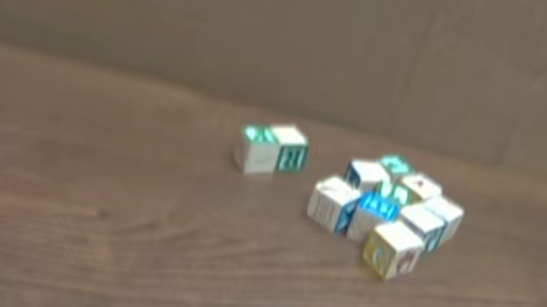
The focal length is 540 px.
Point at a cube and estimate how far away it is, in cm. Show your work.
Position in the image: (391, 252)
Edge pixels: (374, 268), (410, 232)
Size in pixels = sqrt((410 - 374)^2 + (268 - 232)^2) = 51 px
Real size ≈ 3.9 cm
Distance = focal length * real size / size in pixels = 540 * 3.9 / 51 = 41.3 cm
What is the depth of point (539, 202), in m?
0.608
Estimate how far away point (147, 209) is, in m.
0.395
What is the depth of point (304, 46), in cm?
59.4
